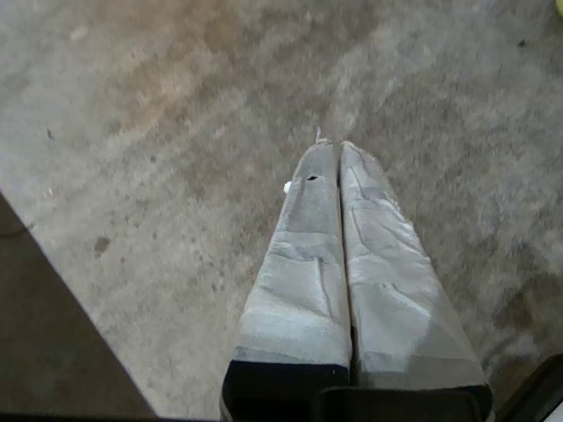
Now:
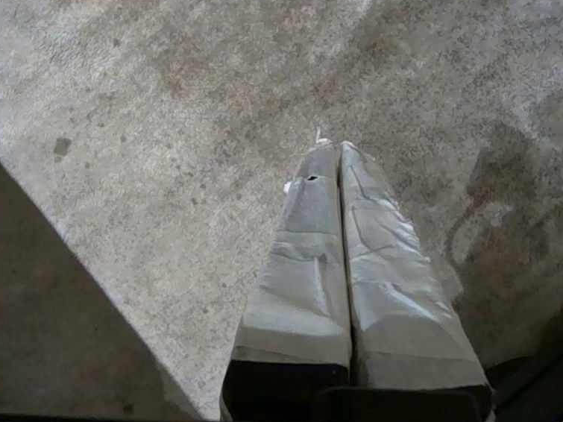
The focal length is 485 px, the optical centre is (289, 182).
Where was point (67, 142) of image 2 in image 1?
[106, 241]
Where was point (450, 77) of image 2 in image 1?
[424, 175]
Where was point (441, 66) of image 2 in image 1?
[416, 167]
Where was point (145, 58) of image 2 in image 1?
[176, 170]
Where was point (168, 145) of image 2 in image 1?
[193, 240]
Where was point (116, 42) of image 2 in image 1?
[153, 159]
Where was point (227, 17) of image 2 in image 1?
[242, 136]
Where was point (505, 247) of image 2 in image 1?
[492, 317]
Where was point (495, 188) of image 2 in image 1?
[475, 265]
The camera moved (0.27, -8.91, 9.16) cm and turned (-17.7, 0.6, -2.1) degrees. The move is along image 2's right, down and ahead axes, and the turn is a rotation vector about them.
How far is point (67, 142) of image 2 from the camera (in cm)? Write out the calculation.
In image 1: (106, 241)
Lens distortion: small
Corrected for the turn = (106, 241) rotated by (17.7, -0.6, 2.1) degrees = (99, 83)
Shift in y = 83 - 142 = -59 px
Pixels from centre = 83 - 182 = -99 px
Depth = (focal length × move down - pixels from centre × move ahead) / shift = (485 × (-8.91) - (-99) × 9.16) / (-59) = (-4321.35 - (-906.84)) / (-59) = -3414.51 / (-59) = 57.9 cm
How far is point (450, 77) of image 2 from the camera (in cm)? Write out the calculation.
In image 1: (424, 175)
Lens distortion: small
Corrected for the turn = (424, 175) rotated by (17.7, -0.6, 2.1) degrees = (428, 25)
Shift in y = 25 - 77 = -52 px
Pixels from centre = 25 - 182 = -157 px
Depth = (focal length × move down - pixels from centre × move ahead) / shift = (485 × (-8.91) - (-157) × 9.16) / (-52) = (-4321.35 - (-1438.12)) / (-52) = -2883.23 / (-52) = 55.4 cm
